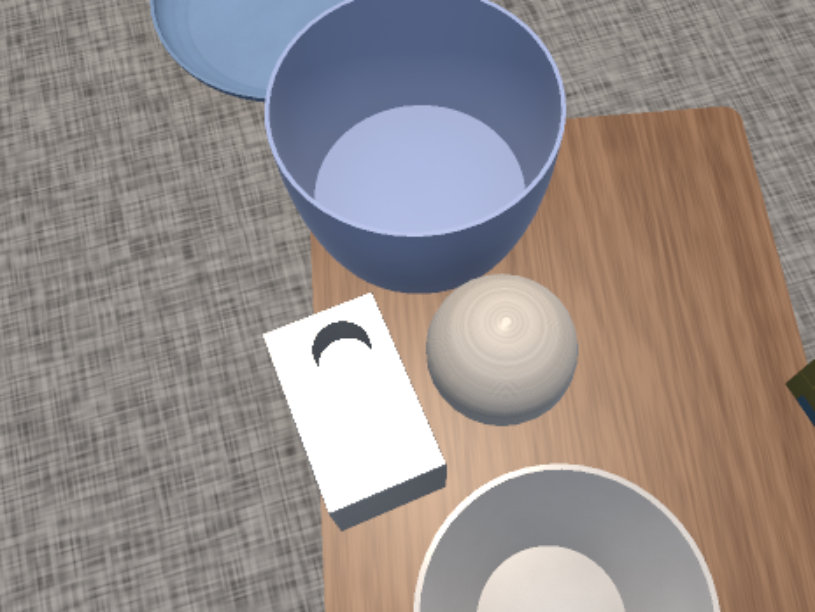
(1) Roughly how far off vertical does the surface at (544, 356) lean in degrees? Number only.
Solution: 52
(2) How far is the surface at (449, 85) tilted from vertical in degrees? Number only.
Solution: 12
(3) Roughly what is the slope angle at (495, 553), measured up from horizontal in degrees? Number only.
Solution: 64
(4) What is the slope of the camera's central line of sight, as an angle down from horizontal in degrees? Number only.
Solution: 67
